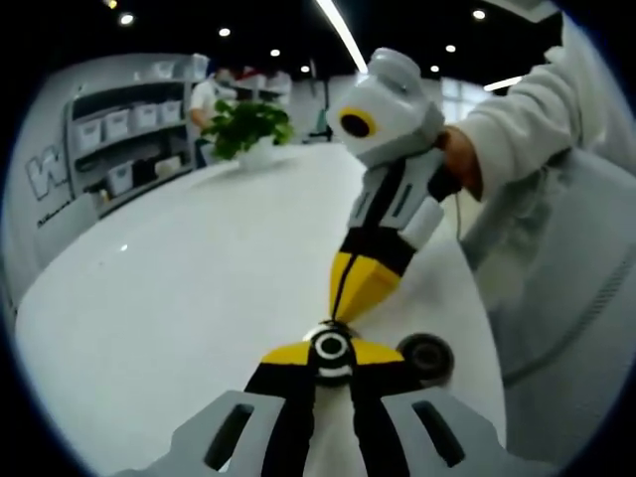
Can you tell me which is farther away, the point at (x=210, y=200) or the point at (x=155, y=257)?
Answer: The point at (x=210, y=200).
The point at (x=182, y=190) and the point at (x=425, y=143): which of them is farther from the lens?
Answer: The point at (x=182, y=190).
How far from the camera would you say the point at (x=353, y=213) is (cm)? Roughly is fine.
Answer: About 18 cm.
Please report the distance between the lens and the point at (x=490, y=128). Measure in cm. Roughly is fine.
Answer: About 13 cm.
How far back from the lens is the point at (x=439, y=354) (cm)? Roughly is fine.
Answer: About 11 cm.
What is the distance between the point at (x=439, y=354) and the point at (x=210, y=200), measured point to point (cm)? Roughly is fine.
Answer: About 54 cm.
How far apart, point to point, are the point at (x=490, y=128) and the point at (x=182, y=190) (cm)? Roughly is fine.
Answer: About 86 cm.
Can you estimate how far the point at (x=353, y=213) is from the point at (x=425, y=143) (cm)? Roughly is fine.
Answer: About 8 cm.
